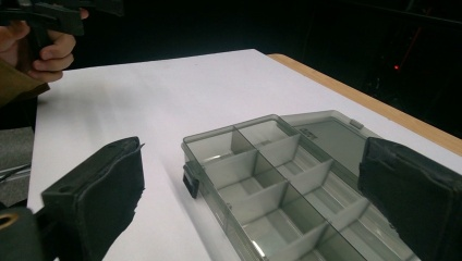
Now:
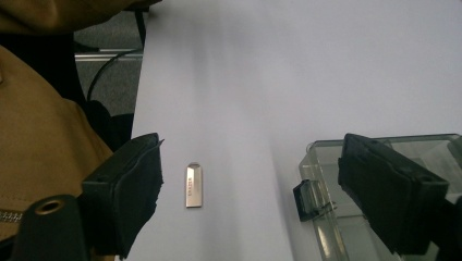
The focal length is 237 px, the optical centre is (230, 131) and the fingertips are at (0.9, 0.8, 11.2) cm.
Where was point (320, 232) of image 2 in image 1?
[207, 197]
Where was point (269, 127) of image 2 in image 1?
[158, 150]
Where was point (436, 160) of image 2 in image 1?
[277, 137]
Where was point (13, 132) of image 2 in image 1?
out of view
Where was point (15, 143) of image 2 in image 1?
out of view
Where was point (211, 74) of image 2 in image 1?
[104, 128]
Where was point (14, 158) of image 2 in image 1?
out of view
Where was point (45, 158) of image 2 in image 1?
out of view
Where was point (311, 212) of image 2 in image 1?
[193, 182]
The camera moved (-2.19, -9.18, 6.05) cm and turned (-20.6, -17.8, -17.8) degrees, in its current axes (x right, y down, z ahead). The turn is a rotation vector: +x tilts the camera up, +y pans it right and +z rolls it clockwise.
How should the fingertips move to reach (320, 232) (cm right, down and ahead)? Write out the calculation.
In image 1: (207, 197)
Lens distortion: small
With the camera's turn undone = (207, 197) rotated by (20.6, 17.8, 17.8) degrees = (275, 113)
Parallax in y = 113 - 232 = -119 px
Pixels from centre = 113 - 131 = -18 px
Depth = (focal length * move down - pixels from centre * move ahead) / parallax = (237 * (-9.18) - (-18) * 6.05) / (-119) = (-2175.66 - (-108.9)) / (-119) = -2066.76 / (-119) = 17.4 cm
Right of the camera = (x - centre x) * depth / focal length = (320 - 230) * 17.4 / 237 = 6.6 cm
Down from the camera = (y - centre y) * depth / focal length = (232 - 131) * 17.4 / 237 = 7.4 cm
Offset = (right, down, depth) - fingertips = (6.6, 7.4, 17.4) - (0.9, 0.8, 11.2) = (5.7, 6.6, 6.2) cm
Between the fingers? no
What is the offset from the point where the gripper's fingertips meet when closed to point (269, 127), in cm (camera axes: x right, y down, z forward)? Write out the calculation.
In image 1: (158, 150)
Lens distortion: small
With the camera's turn undone = (158, 150) rotated by (20.6, 17.8, 17.8) degrees = (243, 53)
Parallax in y = 53 - 127 = -74 px
Pixels from centre = 53 - 131 = -78 px
Depth = (focal length * move down - pixels from centre * move ahead) / parallax = (237 * (-9.18) - (-78) * 6.05) / (-74) = (-2175.66 - (-471.9)) / (-74) = -1703.76 / (-74) = 23.0 cm
Right of the camera = (x - centre x) * depth / focal length = (269 - 230) * 23.0 / 237 = 3.8 cm
Down from the camera = (y - centre y) * depth / focal length = (127 - 131) * 23.0 / 237 = -0.4 cm
Offset = (right, down, depth) - fingertips = (3.8, -0.4, 23.0) - (0.9, 0.8, 11.2) = (2.9, -1.2, 11.8) cm
Between the fingers? no
